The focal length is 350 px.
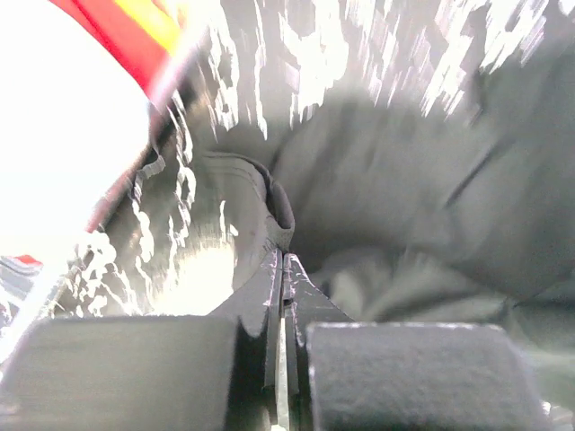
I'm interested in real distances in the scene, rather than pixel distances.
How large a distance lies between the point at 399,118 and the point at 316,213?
0.148m

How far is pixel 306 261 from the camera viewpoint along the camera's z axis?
15.91 inches

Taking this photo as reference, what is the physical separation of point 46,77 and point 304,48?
0.266 meters

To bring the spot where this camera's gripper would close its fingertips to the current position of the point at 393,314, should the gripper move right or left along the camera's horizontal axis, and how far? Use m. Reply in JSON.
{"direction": "right", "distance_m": 0.110}

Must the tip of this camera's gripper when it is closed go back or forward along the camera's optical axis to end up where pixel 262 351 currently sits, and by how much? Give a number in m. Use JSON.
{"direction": "back", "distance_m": 0.103}

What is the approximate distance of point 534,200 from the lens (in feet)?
1.333

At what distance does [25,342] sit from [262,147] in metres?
0.387

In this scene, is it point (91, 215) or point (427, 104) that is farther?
point (427, 104)

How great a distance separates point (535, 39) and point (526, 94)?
0.066m

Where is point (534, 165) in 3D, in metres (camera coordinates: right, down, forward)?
(0.288, -0.063, 0.407)

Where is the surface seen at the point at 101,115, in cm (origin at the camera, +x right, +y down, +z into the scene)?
(-16.0, -8.8, 29.5)

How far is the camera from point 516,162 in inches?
16.05

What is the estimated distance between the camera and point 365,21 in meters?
0.412

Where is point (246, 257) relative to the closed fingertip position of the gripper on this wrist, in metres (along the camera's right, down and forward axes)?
(-0.047, 0.025, 0.256)

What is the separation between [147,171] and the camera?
1.340 feet

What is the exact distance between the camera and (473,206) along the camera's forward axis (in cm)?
40.7

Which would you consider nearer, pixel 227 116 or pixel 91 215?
pixel 91 215

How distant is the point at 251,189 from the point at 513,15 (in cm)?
37.4

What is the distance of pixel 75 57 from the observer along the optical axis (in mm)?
305

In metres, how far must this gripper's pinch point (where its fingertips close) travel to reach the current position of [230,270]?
0.268

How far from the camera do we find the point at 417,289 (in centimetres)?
37.0

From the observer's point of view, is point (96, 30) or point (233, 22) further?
point (233, 22)

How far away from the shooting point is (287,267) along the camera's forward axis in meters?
0.127

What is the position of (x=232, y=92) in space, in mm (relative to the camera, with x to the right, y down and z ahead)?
(-67, -148, 411)

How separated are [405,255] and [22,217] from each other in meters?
0.388
